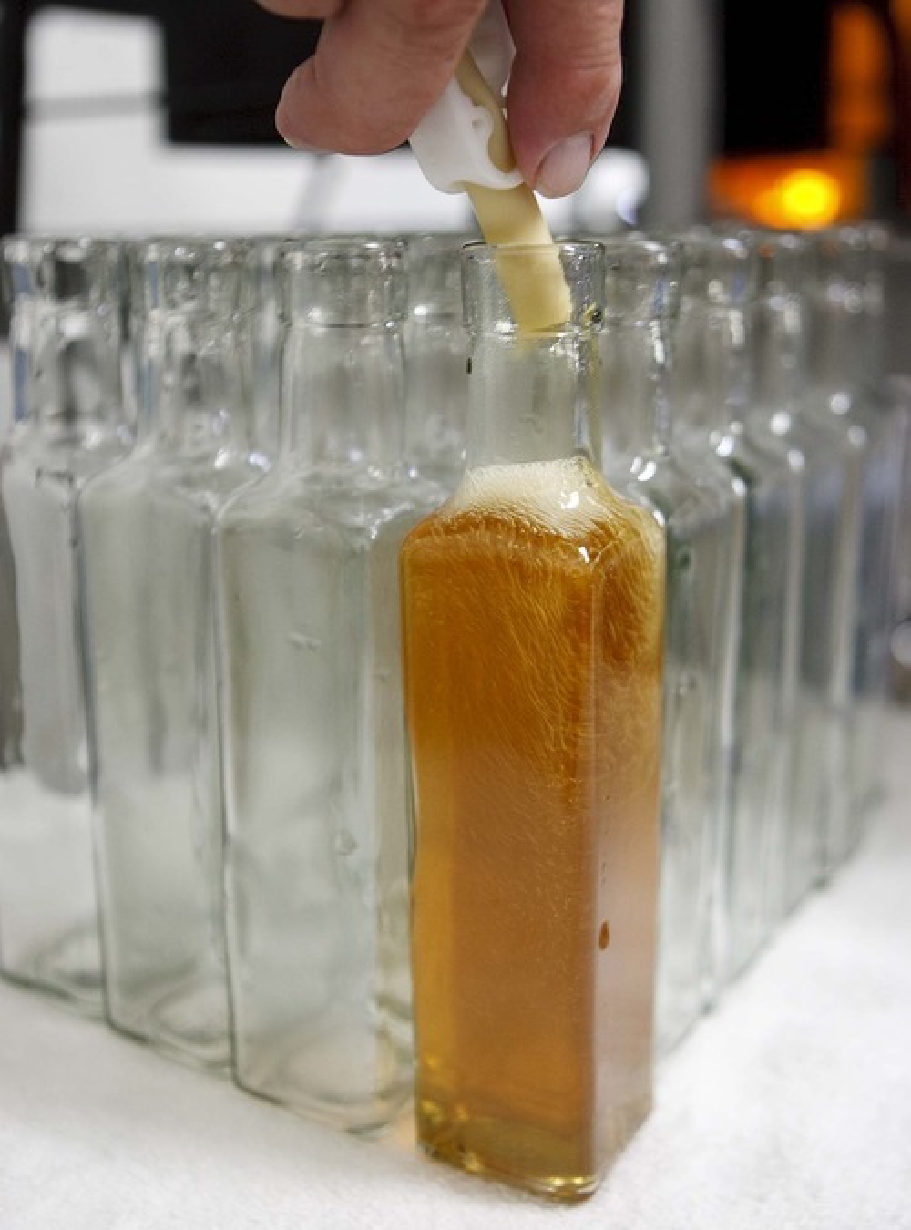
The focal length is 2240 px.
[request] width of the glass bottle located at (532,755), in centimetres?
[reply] The real width of the glass bottle located at (532,755) is roughly 5.3 cm.
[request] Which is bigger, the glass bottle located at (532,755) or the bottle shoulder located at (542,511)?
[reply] Setting the bottle shoulder located at (542,511) against the glass bottle located at (532,755), the bigger one is the glass bottle.
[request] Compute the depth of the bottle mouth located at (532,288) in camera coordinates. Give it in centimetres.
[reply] In this image, the depth of the bottle mouth located at (532,288) is roughly 47.6 cm.
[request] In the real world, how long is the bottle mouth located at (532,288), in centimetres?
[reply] Based on the photo, the length of the bottle mouth located at (532,288) is estimated at 3.0 cm.
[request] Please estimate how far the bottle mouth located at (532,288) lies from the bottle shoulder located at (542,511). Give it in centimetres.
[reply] The segment joining the bottle mouth located at (532,288) and the bottle shoulder located at (542,511) has a length of 4.7 cm.
